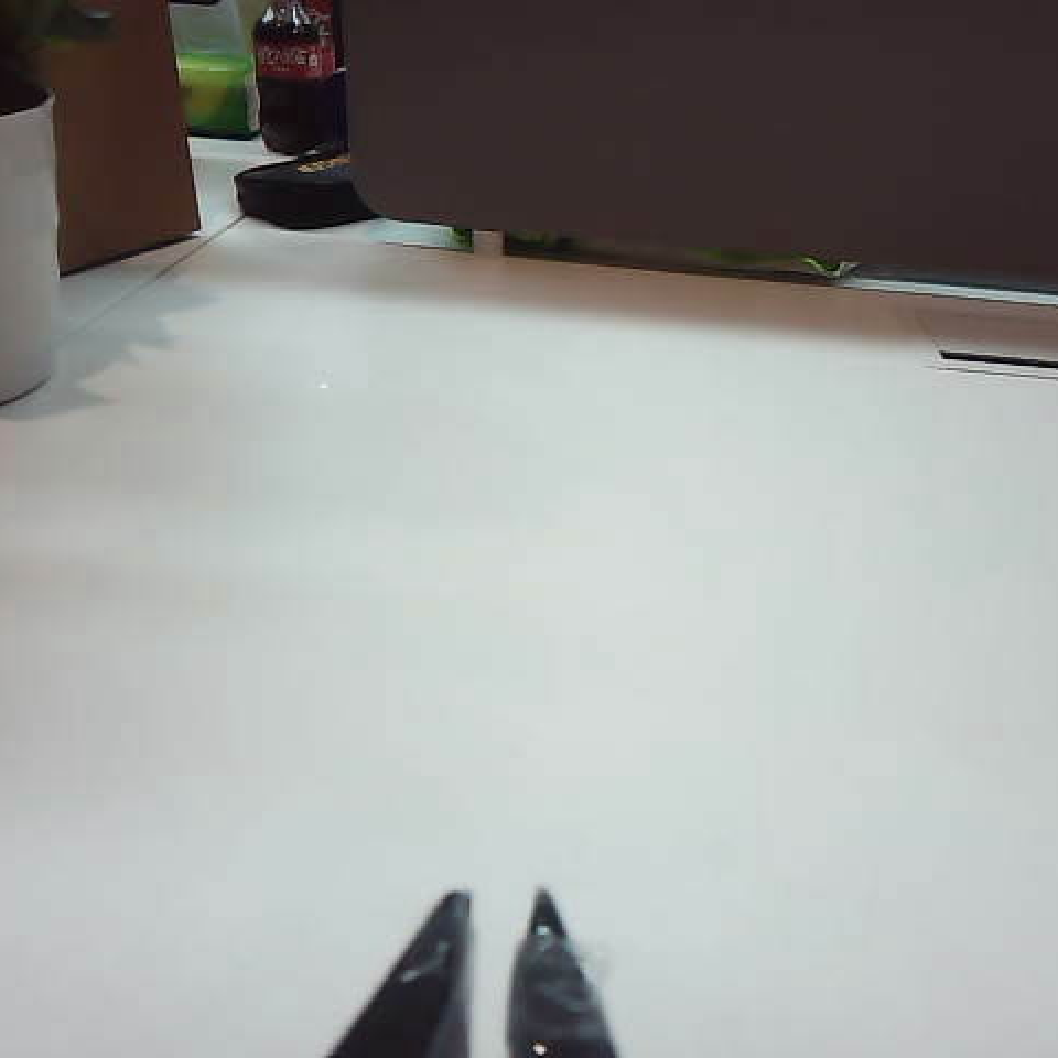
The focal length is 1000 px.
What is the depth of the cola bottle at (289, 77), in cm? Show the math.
Actual span ~ 6.5 cm
Edges: (258, 77), (327, 77)
Apparent span = 327 - 258 = 69 px
Depth = focal length * actual span / apparent span = 1000 * 6.5 / 69 = 94.2 cm
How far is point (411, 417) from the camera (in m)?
0.515
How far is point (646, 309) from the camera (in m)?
0.683
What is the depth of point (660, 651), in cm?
36.6
